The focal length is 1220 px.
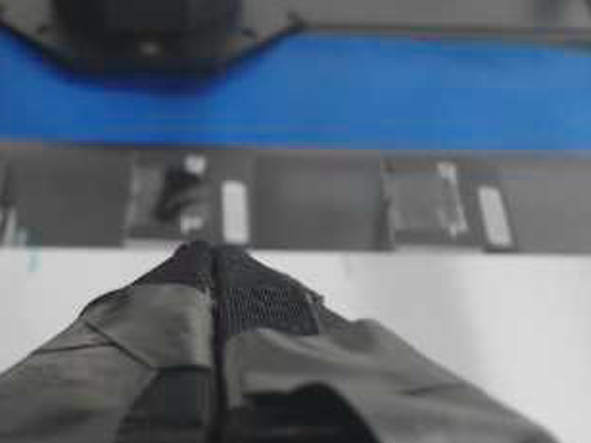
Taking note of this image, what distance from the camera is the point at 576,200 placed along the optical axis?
2.066ft

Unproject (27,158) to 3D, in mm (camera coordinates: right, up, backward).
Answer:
(-131, 31, -593)

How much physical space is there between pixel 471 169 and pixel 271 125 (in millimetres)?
222

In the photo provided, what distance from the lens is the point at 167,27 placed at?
2.567ft

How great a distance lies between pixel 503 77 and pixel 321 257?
0.443m

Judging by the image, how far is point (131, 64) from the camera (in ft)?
2.470

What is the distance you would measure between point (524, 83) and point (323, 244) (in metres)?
0.278

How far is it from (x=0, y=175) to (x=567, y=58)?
46.5cm

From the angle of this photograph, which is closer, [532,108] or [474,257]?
[474,257]

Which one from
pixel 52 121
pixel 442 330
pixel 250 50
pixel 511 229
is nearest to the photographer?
pixel 442 330

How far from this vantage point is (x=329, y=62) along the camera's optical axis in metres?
0.797

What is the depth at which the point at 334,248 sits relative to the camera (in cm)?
57.7

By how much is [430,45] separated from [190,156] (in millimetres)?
352

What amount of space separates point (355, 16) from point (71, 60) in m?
0.214

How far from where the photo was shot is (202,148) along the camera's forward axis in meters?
0.526

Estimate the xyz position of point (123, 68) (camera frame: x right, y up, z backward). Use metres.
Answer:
(-0.106, 0.095, -0.753)

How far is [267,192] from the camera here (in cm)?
60.2

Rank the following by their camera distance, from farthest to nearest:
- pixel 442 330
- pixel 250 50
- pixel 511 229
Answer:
pixel 250 50 > pixel 511 229 > pixel 442 330

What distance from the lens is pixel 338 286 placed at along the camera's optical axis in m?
0.383

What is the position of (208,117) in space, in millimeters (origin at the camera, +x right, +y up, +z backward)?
(-52, 62, -732)

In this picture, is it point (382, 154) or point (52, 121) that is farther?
point (52, 121)

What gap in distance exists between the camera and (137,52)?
0.762 m

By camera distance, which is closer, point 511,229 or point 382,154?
point 511,229
